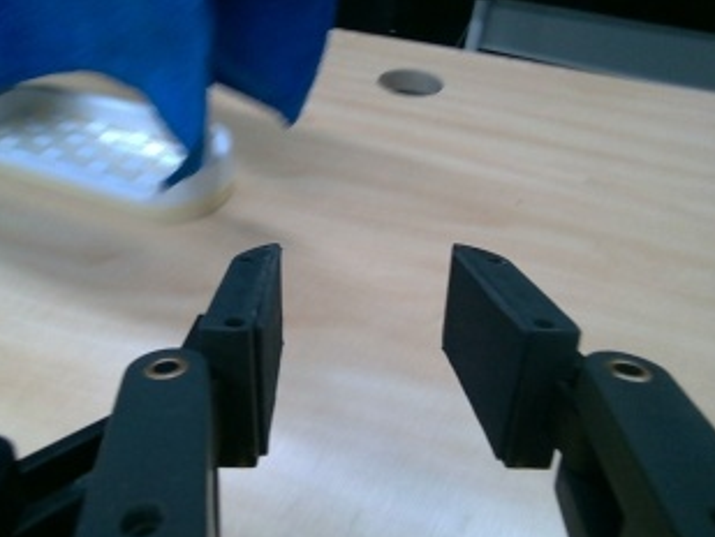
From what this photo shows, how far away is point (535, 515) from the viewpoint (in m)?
0.159

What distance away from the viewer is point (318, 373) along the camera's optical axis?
7.44 inches

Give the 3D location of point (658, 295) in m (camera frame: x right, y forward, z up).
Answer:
(0.134, 0.233, -0.012)

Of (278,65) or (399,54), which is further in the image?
(399,54)

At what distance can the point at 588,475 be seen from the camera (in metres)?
0.068

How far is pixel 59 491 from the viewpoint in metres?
0.059

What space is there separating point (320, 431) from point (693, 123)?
34.9 cm

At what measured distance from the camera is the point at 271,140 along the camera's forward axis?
0.311 meters

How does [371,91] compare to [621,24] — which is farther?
[621,24]

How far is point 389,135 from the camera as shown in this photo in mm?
325

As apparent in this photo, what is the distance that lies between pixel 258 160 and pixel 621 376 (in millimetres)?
255

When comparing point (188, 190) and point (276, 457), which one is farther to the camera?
point (188, 190)

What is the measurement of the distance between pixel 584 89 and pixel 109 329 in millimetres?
376

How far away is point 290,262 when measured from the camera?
0.232m

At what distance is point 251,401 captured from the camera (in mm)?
73

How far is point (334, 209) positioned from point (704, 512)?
226 mm

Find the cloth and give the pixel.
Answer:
[65,35]

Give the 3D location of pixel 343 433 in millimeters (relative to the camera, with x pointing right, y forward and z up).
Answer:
(-5, 173, -57)
